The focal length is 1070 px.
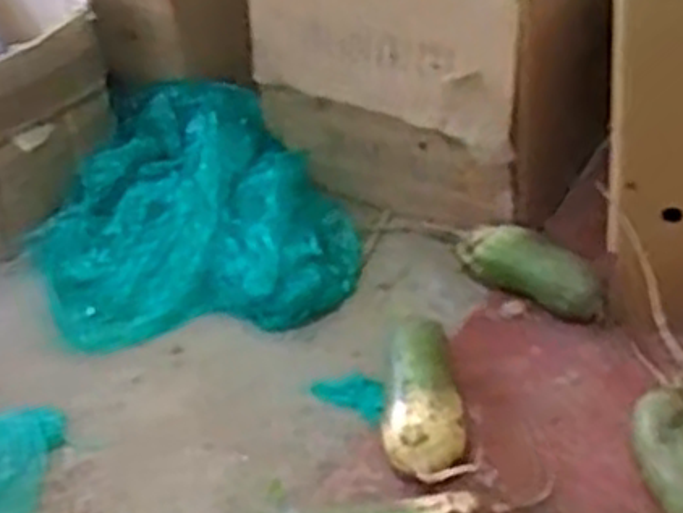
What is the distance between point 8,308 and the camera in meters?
1.059

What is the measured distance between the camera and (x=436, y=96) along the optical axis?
3.162 ft

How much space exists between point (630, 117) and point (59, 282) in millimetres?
559

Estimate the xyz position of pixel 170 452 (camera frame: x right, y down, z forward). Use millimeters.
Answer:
(-146, 165, 931)

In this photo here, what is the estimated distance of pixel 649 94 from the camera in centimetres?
81.6

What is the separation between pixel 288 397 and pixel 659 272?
33.9 centimetres

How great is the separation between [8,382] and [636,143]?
599 millimetres

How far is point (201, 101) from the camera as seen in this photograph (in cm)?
111.5

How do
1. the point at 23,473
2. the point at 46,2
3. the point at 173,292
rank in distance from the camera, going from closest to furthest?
the point at 23,473 → the point at 173,292 → the point at 46,2

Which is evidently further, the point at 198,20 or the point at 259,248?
the point at 198,20

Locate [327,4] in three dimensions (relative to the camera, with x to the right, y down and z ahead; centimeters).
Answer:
(-1.3, -23.5, 98.1)

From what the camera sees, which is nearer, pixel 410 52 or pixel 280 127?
pixel 410 52

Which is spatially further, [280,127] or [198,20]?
[198,20]

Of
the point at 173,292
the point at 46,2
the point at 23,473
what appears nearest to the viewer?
the point at 23,473

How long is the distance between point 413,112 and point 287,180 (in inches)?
6.43

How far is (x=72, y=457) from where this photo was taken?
0.945 meters

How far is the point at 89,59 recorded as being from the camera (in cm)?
102.0

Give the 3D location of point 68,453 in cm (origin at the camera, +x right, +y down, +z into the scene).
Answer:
(-23.7, 17.0, 94.8)

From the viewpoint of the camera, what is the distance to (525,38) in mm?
927

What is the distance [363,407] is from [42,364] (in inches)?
12.11

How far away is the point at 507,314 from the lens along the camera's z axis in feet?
3.322

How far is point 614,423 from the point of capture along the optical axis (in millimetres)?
918

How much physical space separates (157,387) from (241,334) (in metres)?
0.093
